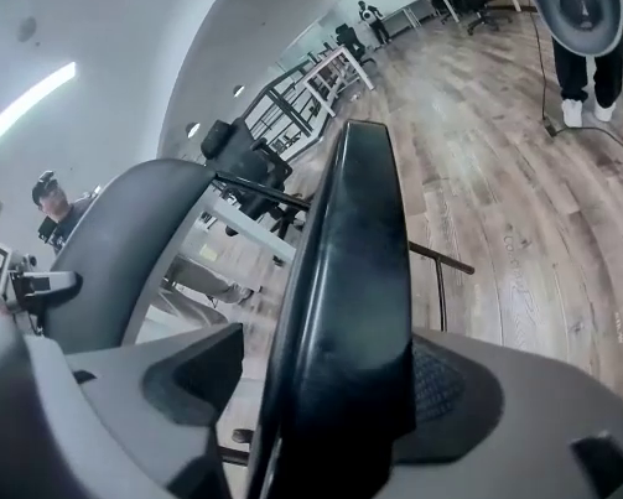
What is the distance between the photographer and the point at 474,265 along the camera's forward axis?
0.527 meters

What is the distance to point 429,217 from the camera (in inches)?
29.06

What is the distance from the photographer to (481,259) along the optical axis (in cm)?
51.8

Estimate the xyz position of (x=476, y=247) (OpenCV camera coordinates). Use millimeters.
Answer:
(588, 1, 545)

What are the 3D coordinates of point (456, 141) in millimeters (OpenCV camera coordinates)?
(797, -573, 776)

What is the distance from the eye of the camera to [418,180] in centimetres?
87.0

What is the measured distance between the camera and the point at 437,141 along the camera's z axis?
2.859ft

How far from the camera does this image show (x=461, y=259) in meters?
0.570

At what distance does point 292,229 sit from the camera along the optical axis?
1.530 metres

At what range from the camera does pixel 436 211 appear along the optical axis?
72.3 cm

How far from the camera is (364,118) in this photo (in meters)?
1.710

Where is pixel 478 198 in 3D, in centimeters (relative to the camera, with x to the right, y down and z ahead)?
(68.2, -19.4, 59.6)
